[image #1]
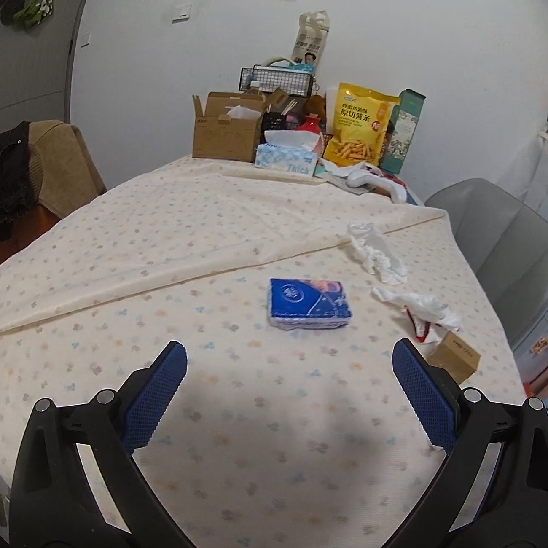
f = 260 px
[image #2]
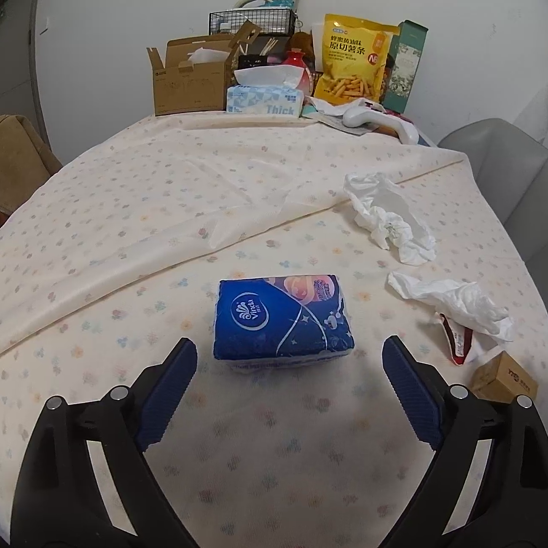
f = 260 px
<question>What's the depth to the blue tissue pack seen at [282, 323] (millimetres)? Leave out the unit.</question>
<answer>134</answer>
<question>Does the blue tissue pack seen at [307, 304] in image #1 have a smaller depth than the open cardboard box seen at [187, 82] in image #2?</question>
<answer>Yes</answer>
